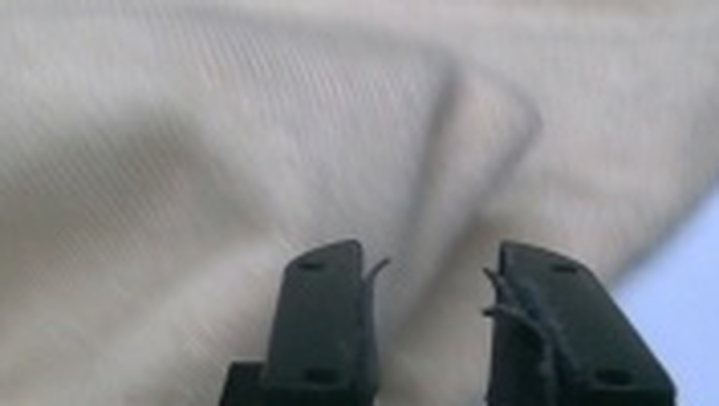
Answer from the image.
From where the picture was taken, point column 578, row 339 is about 3.3 in away.
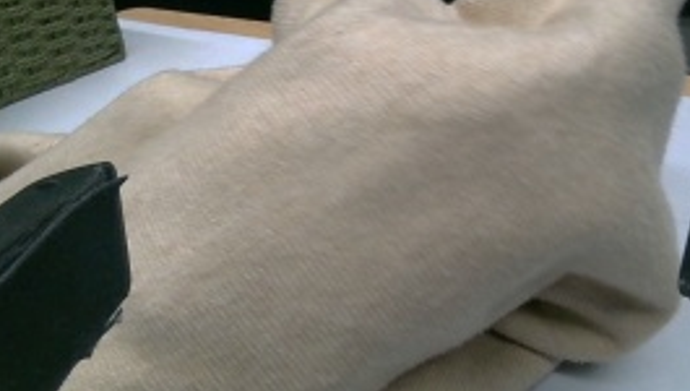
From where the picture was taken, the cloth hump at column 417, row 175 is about 5.6 in away.
